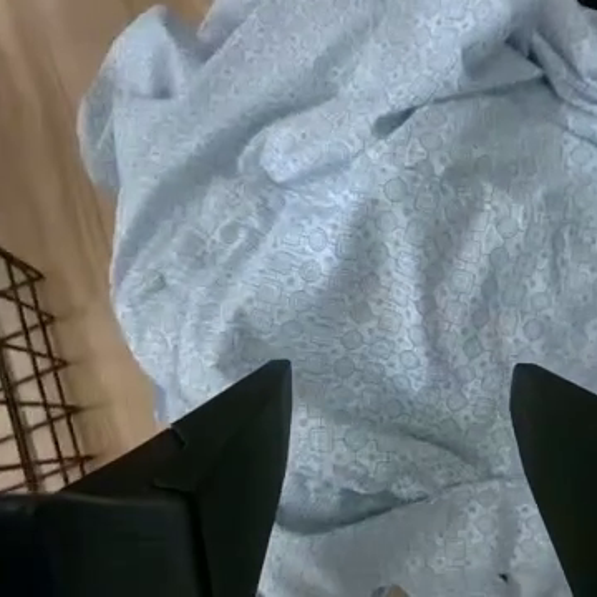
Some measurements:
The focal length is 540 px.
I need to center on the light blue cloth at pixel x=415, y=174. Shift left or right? right
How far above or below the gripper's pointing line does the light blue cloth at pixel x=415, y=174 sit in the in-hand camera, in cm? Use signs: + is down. -3.2
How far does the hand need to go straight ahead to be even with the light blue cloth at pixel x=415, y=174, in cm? 10.7
